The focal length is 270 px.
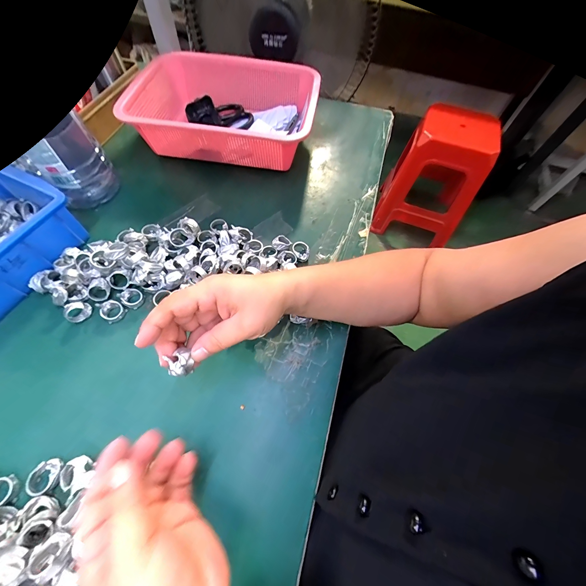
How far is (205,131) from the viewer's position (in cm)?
39.5

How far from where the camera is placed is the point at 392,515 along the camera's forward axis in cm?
16.7

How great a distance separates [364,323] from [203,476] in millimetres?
235

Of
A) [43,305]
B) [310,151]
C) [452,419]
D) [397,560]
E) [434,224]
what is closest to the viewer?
[397,560]

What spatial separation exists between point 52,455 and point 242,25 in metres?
0.710

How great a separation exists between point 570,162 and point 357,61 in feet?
5.798

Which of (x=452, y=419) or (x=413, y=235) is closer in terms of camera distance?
(x=452, y=419)

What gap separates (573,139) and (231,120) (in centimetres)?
201.9

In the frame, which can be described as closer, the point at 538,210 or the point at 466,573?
the point at 466,573

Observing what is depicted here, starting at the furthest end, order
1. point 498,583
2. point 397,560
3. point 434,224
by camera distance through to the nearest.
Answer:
point 434,224 > point 397,560 > point 498,583

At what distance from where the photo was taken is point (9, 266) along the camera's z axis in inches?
12.28

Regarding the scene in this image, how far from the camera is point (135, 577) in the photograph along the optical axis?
0.462 feet

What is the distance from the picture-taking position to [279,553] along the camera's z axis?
240 mm

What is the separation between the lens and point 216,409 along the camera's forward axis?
28.9 centimetres

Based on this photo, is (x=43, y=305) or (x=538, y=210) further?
(x=538, y=210)

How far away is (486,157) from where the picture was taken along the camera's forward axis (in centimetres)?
93.9

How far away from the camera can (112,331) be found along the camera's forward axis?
1.059 feet

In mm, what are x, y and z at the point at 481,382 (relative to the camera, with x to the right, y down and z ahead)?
(124, 59, 176)

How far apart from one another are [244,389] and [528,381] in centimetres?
24.5

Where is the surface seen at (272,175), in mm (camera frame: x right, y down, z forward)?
(-36, -203, 460)

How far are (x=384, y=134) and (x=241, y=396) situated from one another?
0.524 m

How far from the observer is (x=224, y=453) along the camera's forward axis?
27.5 centimetres

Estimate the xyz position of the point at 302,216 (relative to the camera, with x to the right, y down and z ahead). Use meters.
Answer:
(0.015, -0.122, 0.427)
